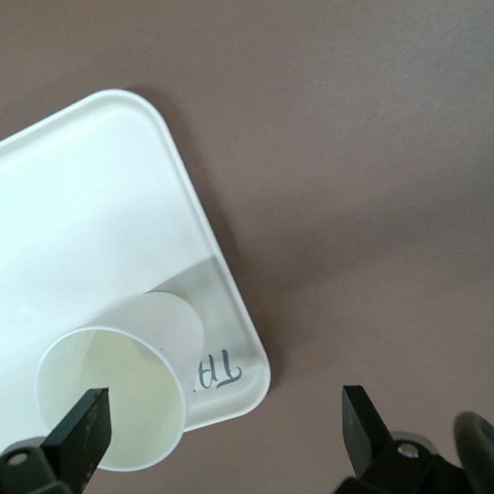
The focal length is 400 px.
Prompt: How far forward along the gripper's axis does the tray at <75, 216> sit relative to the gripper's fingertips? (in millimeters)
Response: Approx. 100 millimeters.

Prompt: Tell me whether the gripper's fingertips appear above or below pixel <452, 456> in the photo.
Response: Above.

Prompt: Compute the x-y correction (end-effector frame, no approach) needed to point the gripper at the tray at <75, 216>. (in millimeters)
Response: Left by 101 millimeters; up by 69 millimeters.

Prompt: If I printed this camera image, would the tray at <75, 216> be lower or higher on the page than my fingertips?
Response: Higher.

